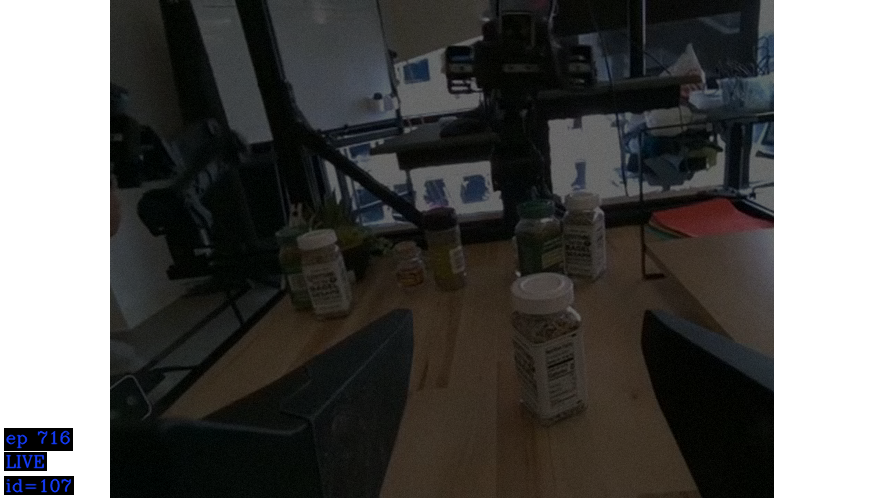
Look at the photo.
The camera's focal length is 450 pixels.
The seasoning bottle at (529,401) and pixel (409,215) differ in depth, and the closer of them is the seasoning bottle at (529,401).
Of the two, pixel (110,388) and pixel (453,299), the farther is pixel (453,299).
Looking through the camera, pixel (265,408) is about 6.3 centimetres away.
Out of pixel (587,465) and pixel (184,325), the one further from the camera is pixel (184,325).
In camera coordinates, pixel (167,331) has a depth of 259.7 centimetres.
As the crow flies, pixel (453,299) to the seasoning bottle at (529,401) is 24.4 centimetres.
